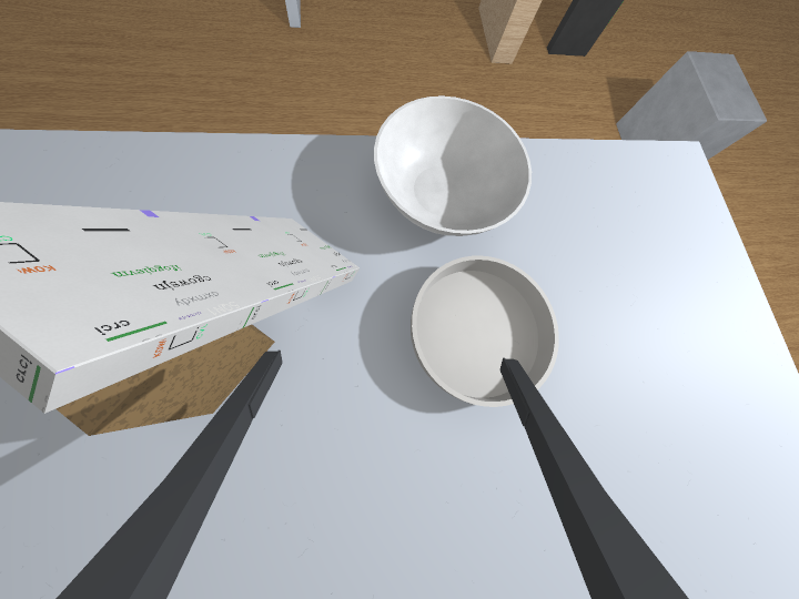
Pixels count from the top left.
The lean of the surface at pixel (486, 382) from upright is 90 deg.
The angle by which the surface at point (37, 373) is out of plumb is 55 deg.
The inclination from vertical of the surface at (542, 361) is 7 deg.
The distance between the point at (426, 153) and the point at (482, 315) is 18.9 cm.
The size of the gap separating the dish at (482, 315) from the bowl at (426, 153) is 1.9 cm.
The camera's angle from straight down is 17 deg.
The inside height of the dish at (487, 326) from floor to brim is 2.2 cm.
